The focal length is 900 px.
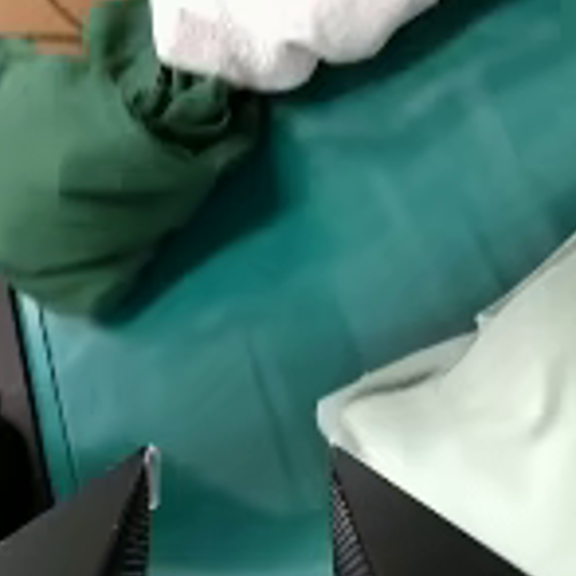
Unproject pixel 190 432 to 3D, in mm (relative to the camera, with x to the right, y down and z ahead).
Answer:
(-49, 73, 446)

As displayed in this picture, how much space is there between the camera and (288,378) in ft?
1.384

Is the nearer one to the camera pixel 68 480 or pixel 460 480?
pixel 460 480

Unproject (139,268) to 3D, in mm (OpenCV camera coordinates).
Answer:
(-80, -11, 481)

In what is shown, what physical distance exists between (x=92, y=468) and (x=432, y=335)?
0.208 metres

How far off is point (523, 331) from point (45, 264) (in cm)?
24.0

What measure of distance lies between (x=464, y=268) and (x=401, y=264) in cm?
3.0

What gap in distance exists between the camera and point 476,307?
380 mm

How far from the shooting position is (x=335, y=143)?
45.1 centimetres

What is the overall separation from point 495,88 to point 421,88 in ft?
0.121

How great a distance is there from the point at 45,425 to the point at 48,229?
0.437 feet

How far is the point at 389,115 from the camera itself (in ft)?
1.429

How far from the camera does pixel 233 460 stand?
16.72 inches

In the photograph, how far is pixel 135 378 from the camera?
48.1cm

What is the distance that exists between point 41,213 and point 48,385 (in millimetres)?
130

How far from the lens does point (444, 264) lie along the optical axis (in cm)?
39.4

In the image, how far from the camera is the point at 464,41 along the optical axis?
42.5 centimetres

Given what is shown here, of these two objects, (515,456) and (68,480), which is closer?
(515,456)

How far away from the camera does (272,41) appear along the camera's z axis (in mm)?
416

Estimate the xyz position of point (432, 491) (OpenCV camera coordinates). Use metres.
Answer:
(0.056, 0.079, 0.350)
